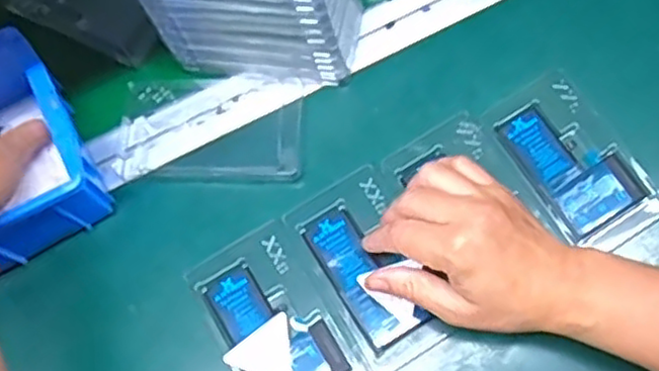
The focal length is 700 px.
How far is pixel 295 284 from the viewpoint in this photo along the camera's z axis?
1.522ft

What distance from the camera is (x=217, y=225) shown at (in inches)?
19.04

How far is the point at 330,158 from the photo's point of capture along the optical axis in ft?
1.604

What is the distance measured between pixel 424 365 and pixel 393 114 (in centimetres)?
17.5

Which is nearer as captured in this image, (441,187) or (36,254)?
(441,187)

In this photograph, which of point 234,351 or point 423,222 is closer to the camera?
point 423,222

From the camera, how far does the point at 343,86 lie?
511 mm

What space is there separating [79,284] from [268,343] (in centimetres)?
13.7

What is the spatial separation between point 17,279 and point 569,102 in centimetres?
39.8

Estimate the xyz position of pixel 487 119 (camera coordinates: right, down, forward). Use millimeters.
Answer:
(111, -46, 482)

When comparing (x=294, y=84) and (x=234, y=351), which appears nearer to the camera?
(x=234, y=351)

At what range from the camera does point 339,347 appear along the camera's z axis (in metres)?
0.447

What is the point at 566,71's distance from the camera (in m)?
0.484

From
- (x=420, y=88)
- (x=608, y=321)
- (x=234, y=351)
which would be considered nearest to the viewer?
(x=608, y=321)

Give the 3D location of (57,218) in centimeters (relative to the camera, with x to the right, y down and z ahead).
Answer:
(-17.6, 2.2, 47.7)

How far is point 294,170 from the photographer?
1.605 feet

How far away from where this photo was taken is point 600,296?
385 mm

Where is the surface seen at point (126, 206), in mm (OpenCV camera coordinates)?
(-138, 15, 497)

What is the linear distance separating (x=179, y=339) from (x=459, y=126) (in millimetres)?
235

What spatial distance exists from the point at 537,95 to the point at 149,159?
27.9cm

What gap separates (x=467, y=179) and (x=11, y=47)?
321 millimetres

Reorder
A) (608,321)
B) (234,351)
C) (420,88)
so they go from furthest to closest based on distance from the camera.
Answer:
(420,88) → (234,351) → (608,321)

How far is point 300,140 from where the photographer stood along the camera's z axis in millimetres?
497
